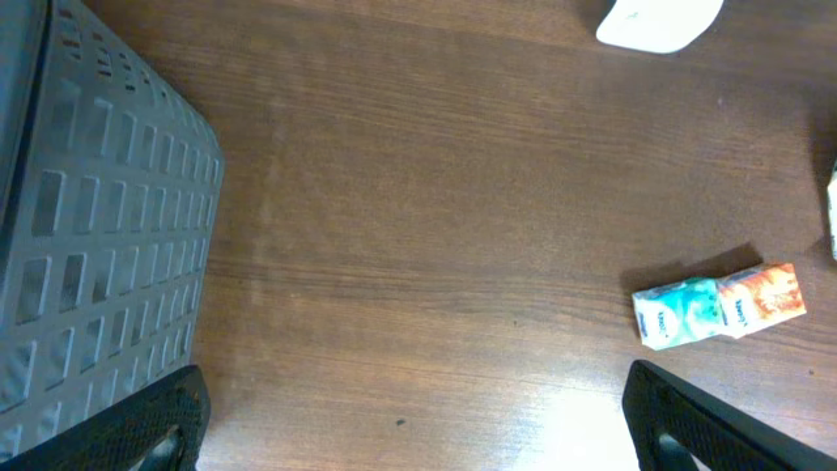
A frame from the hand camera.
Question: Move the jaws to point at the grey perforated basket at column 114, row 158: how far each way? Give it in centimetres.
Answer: The move is 15.6 cm to the left and 1.3 cm up.

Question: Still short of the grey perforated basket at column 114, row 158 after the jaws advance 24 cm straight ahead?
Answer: No.

